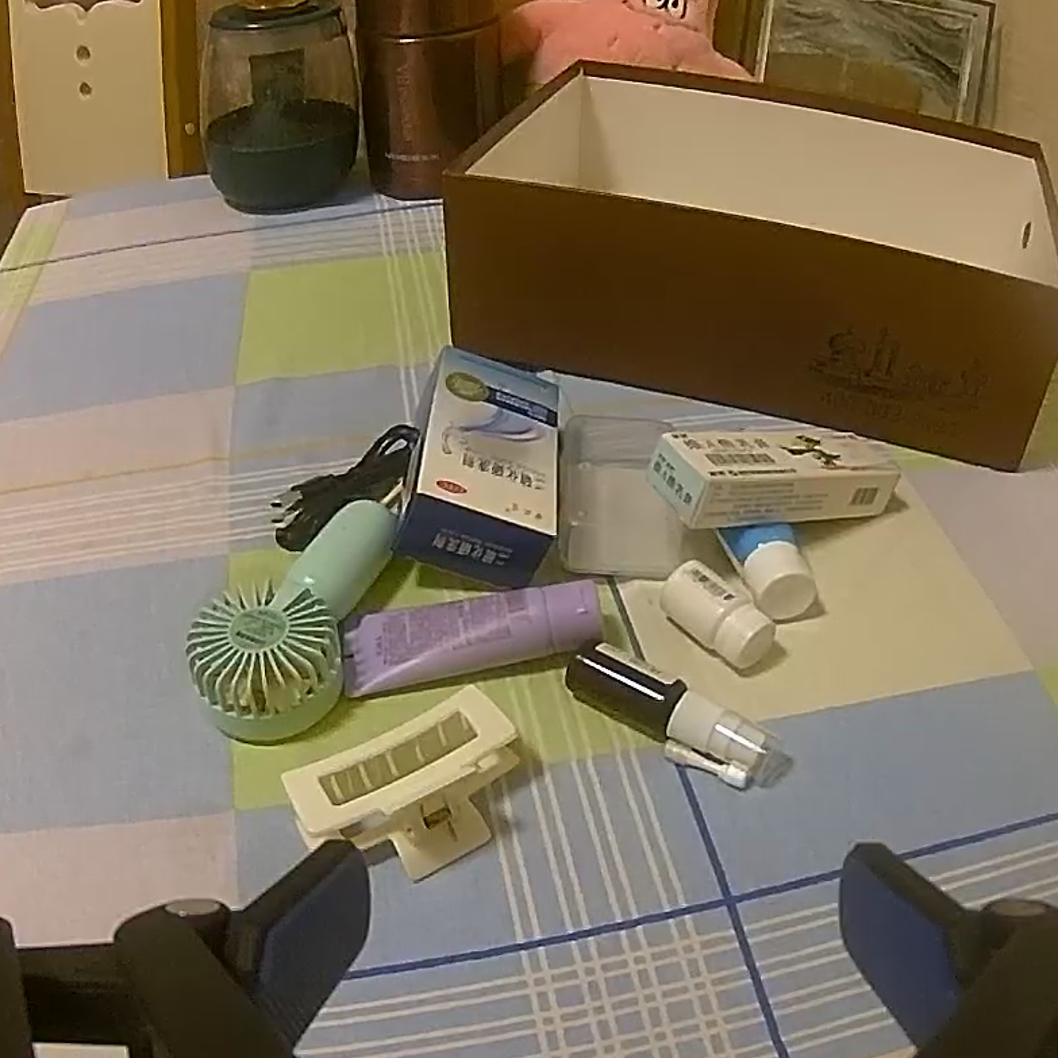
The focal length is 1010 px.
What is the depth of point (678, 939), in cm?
34.4
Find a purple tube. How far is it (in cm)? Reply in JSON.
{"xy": [418, 645], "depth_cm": 41.6}
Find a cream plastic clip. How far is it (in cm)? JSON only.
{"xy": [403, 785], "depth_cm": 35.0}
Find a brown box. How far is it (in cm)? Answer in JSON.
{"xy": [793, 254], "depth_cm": 48.1}
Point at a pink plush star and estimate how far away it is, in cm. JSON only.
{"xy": [650, 16], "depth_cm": 69.0}
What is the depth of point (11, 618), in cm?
42.7
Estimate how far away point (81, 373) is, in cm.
56.4
